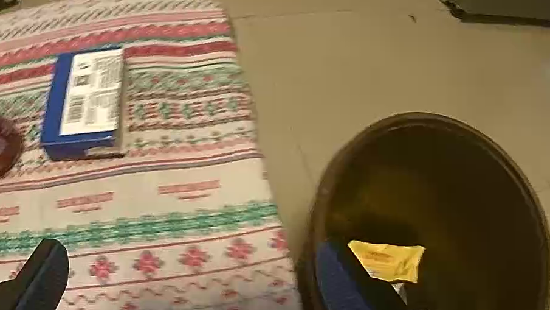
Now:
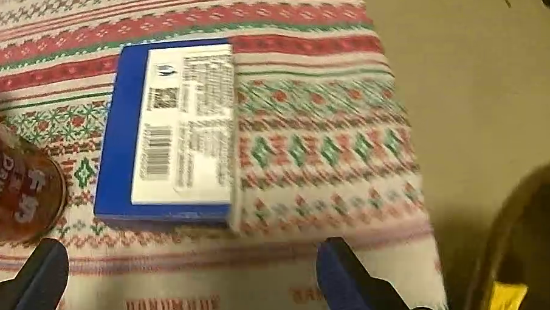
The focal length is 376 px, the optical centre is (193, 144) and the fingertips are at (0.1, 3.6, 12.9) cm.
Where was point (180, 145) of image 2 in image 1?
[89, 103]
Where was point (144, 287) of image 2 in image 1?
[68, 192]
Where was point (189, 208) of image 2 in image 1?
[92, 135]
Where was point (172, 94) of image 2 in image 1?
[86, 78]
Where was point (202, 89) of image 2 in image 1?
[104, 74]
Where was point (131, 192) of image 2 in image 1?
[60, 129]
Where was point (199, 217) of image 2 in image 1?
[97, 139]
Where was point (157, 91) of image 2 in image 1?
[77, 77]
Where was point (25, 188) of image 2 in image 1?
out of view
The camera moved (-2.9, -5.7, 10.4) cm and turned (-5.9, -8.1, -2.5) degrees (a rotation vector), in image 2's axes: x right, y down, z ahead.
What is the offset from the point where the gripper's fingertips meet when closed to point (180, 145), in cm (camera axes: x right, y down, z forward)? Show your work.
Same point in image 1: (89, 103)
Lens distortion: small
With the camera's turn undone = (89, 103) rotated by (5.9, 8.1, 2.5) degrees = (146, 62)
Disparity in y = 62 - 145 = -83 px
Pixels from centre = 62 - 144 = -82 px
Depth = (focal length · move down - pixels from centre · move ahead) / disparity = (376 · (-5.7) - (-82) · 10.4) / (-83) = (-2143.2 - (-852.8)) / (-83) = -1290.4 / (-83) = 15.5 cm
Right of the camera = (x - centre x) · depth / focal length = (180 - 193) · 15.5 / 376 = -0.5 cm
Down from the camera = (y - centre y) · depth / focal length = (145 - 144) · 15.5 / 376 = 0.0 cm
From the fingertips = (right, down, depth) - fingertips = (-0.5, 0.0, 15.5) - (0.1, 3.6, 12.9) = (-0.6, -3.6, 2.6) cm
Would the fingertips close on that exact spot? no
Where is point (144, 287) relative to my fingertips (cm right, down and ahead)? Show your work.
Same point in image 1: (68, 192)
Lens distortion: small
With the camera's turn undone = (68, 192) rotated by (5.9, 8.1, 2.5) degrees = (124, 148)
Disparity in y = 148 - 287 = -139 px
Pixels from centre = 148 - 144 = 4 px
Depth = (focal length · move down - pixels from centre · move ahead) / disparity = (376 · (-5.7) - 4 · 10.4) / (-139) = (-2143.2 - 41.6) / (-139) = -2184.8 / (-139) = 15.7 cm
Right of the camera ≈ -2.2 cm
Down from the camera ≈ 6.3 cm
From the fingertips = (right, down, depth) - fingertips = (-2.2, 6.3, 15.7) - (0.1, 3.6, 12.9) = (-2.3, 2.7, 2.8) cm
Would the fingertips close on that exact spot? no
